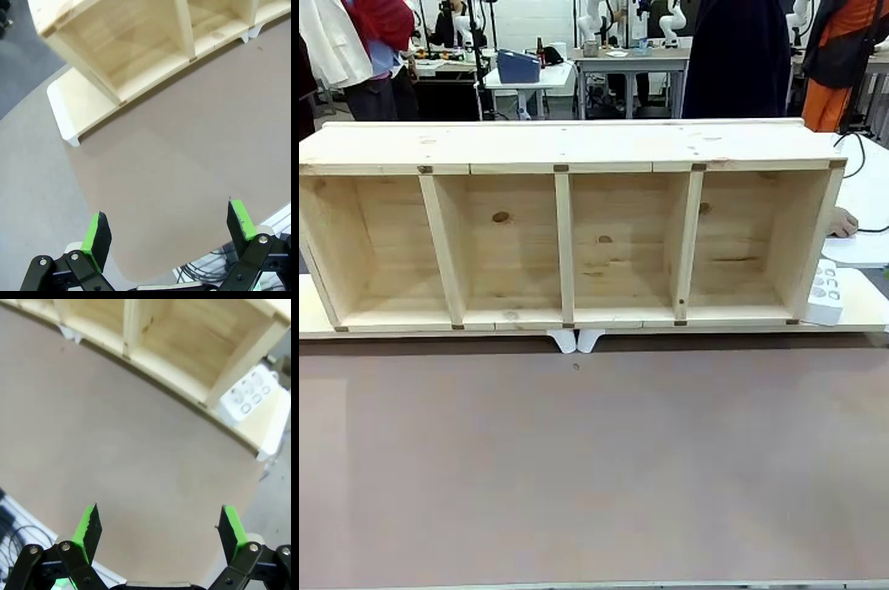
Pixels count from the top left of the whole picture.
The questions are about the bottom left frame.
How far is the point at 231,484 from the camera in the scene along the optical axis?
477 millimetres

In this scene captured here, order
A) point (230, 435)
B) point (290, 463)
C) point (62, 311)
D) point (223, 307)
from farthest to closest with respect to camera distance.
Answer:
point (290, 463), point (230, 435), point (62, 311), point (223, 307)

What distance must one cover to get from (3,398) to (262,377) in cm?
63.3

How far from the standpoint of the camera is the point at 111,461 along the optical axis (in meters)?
0.461

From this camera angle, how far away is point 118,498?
44.6 centimetres

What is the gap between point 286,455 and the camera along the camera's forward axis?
5.052 ft

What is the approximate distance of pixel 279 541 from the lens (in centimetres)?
138.0

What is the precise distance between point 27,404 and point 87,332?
21.9cm

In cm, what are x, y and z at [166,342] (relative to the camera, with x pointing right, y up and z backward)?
(4.6, 23.0, -45.7)

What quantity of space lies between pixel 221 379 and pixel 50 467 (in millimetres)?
388

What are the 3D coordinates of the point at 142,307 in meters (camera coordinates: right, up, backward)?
(-0.006, 0.234, -0.325)

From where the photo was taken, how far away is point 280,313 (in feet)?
0.563

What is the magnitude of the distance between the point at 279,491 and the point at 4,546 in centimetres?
175.0

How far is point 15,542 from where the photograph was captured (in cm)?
51.8

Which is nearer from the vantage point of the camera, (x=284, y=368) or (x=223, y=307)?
(x=223, y=307)

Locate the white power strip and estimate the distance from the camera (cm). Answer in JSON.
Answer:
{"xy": [251, 390], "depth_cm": 44.1}

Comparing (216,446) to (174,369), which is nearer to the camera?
(174,369)

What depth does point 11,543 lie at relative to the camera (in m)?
0.516

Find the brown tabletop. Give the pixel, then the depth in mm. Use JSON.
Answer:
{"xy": [108, 432], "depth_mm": 473}
